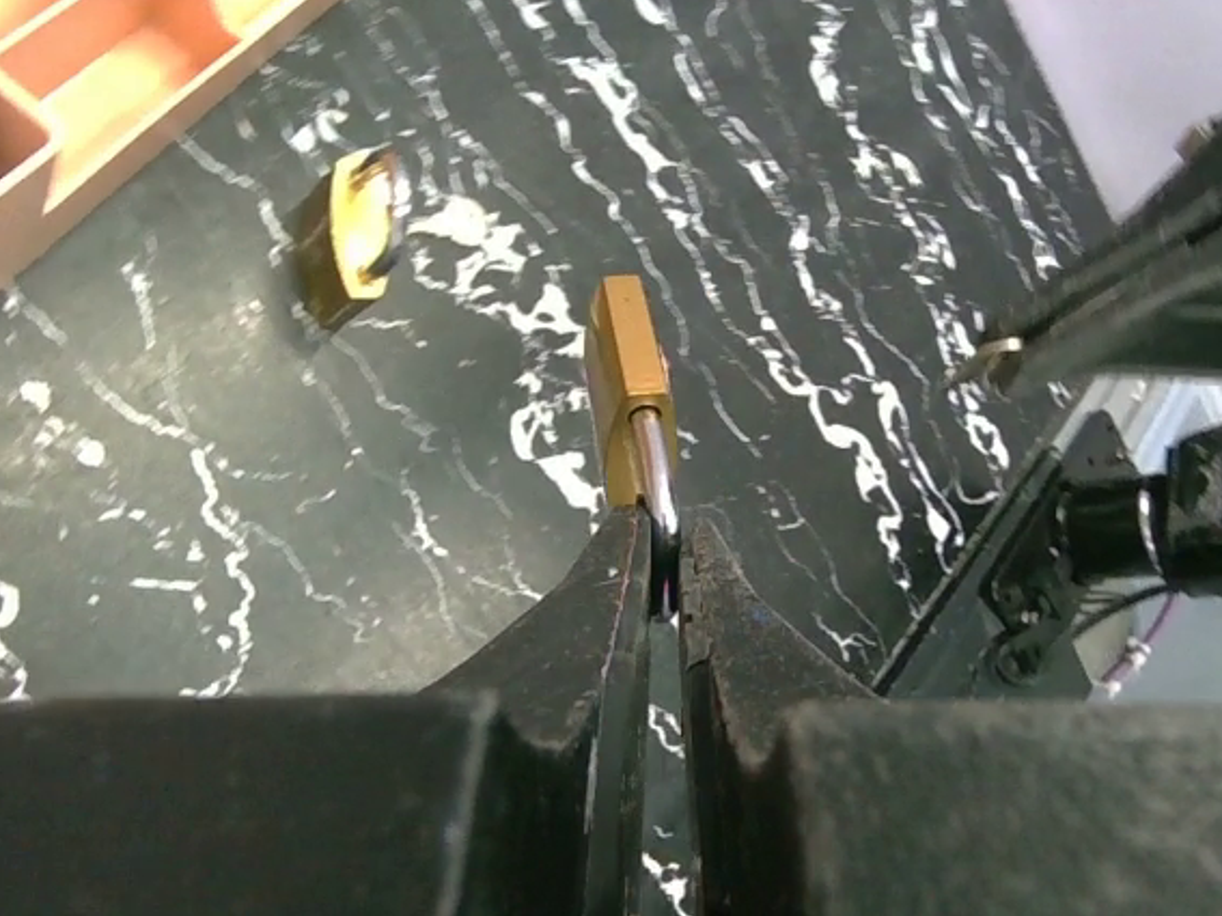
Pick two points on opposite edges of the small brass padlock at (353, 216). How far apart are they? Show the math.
Physical size ≈ 6.2 cm
Edges: (331, 331), (366, 151)
Apparent size = √((366 − 331)² + (331 − 151)²) = 183 px
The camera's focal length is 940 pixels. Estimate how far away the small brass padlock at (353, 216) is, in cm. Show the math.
Distance from the camera = focal length × physical size ÷ apparent size = 940 × 6.2 ÷ 183 = 31.8 cm
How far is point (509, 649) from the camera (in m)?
0.087
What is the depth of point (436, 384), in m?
0.349
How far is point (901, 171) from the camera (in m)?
0.556
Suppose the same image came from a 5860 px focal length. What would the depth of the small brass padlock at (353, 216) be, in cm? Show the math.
Distance from the camera = focal length × physical size ÷ apparent size = 5860 × 6.2 ÷ 183 = 198.5 cm
